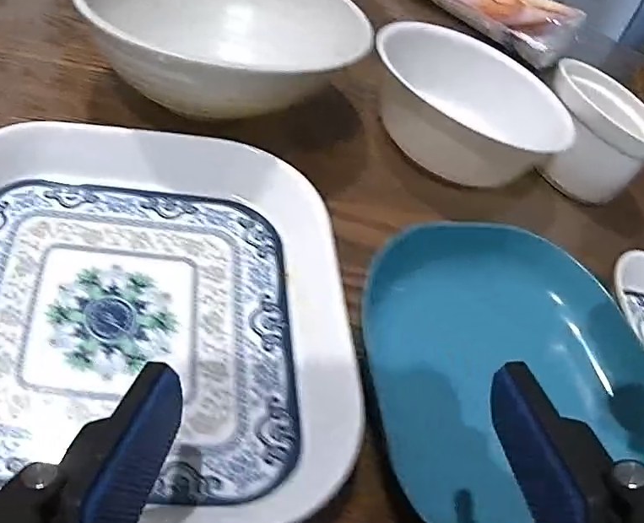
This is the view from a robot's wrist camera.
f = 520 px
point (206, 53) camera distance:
10.3 inches
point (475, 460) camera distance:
6.3 inches
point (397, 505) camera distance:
5.8 inches
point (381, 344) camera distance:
7.0 inches
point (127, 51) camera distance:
6.7 inches
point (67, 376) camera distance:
5.6 inches
